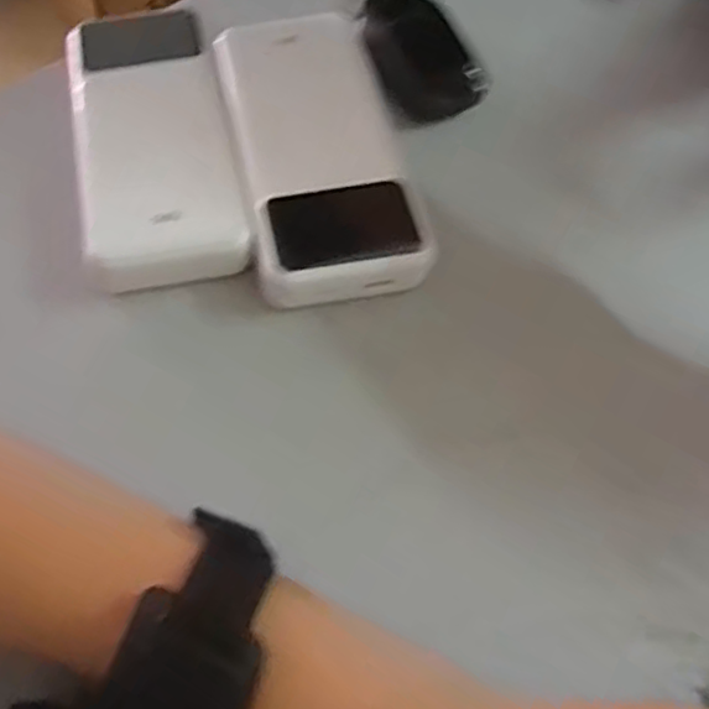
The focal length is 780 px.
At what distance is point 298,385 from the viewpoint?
317mm

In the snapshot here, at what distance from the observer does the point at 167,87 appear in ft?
1.12

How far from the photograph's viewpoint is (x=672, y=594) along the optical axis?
12.23 inches

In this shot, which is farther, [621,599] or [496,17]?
[496,17]

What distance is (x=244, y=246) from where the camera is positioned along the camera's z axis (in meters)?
0.31

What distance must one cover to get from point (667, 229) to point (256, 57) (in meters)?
0.20

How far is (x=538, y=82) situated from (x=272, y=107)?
13.4 centimetres

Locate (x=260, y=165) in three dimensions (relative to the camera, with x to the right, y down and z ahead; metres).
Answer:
(-0.039, -0.080, 0.322)

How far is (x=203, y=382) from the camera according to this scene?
30.7 cm

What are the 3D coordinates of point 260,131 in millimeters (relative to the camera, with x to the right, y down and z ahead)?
(-40, -97, 329)

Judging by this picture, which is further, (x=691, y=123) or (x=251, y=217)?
(x=691, y=123)

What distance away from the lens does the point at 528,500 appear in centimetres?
31.9

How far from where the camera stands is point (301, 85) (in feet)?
1.13

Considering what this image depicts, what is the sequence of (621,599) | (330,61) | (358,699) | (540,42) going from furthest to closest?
1. (540,42)
2. (330,61)
3. (621,599)
4. (358,699)

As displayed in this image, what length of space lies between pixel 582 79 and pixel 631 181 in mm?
55

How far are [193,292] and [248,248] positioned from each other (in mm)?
31

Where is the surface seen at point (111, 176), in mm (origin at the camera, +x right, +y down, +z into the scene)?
(-105, -77, 321)

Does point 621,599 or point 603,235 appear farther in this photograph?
point 603,235

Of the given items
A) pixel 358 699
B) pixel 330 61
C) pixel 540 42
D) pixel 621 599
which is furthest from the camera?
pixel 540 42

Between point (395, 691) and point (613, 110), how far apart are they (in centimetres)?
27.8

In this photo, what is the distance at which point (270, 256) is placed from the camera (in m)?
0.31

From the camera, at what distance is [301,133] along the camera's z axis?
334 mm

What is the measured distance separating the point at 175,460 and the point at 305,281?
0.08 metres
